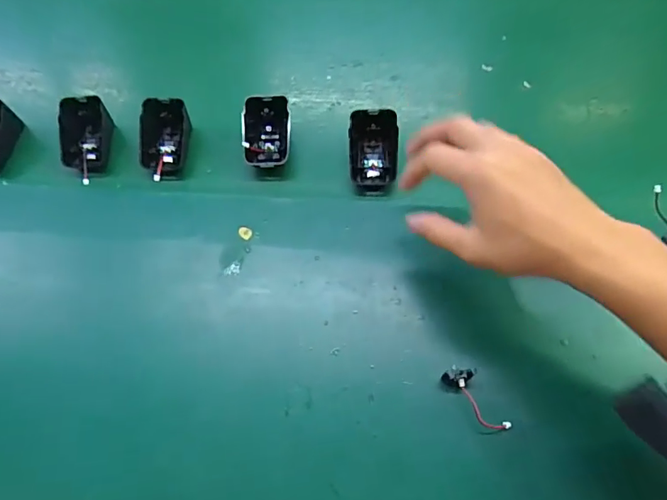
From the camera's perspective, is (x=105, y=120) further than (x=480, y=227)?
Yes

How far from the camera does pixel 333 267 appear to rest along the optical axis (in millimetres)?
405

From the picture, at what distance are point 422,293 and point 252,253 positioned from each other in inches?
6.00

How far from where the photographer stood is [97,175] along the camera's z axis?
46.7 cm

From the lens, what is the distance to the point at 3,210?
0.46m

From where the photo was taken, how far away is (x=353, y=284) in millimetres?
397

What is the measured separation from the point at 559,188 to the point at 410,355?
0.555 ft

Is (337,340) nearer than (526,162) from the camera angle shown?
No

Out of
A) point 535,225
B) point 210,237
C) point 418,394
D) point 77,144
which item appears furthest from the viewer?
point 77,144

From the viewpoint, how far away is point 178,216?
440 millimetres

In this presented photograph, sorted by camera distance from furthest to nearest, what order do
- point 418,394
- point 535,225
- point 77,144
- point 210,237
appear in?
point 77,144
point 210,237
point 418,394
point 535,225

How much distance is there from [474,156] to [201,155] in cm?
29.0

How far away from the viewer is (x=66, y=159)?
0.46m

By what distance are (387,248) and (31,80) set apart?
1.507 ft

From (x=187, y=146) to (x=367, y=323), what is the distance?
0.26m

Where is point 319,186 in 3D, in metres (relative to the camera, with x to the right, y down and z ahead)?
(-0.014, -0.063, 0.459)

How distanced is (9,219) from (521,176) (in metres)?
0.47

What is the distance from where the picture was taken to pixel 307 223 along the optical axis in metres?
0.43

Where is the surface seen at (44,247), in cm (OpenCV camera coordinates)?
(-27.5, -0.2, 44.4)

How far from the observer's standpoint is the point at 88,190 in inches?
18.19

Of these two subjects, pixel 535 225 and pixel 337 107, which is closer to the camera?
pixel 535 225

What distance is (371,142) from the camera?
0.45 metres

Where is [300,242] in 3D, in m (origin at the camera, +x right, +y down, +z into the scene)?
(-0.030, -0.006, 0.418)
